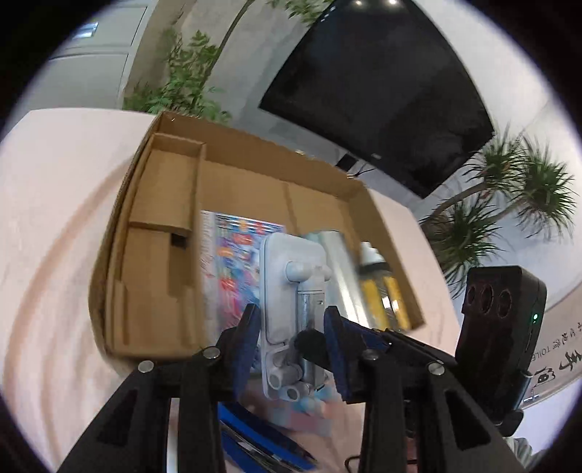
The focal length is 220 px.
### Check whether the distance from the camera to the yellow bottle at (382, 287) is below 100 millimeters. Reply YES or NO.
NO.

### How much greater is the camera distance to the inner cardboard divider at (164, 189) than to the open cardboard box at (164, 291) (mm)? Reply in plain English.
The difference in camera distance, the inner cardboard divider at (164, 189) minus the open cardboard box at (164, 291), is 40 millimeters.

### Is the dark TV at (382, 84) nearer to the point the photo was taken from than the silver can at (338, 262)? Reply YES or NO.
NO.

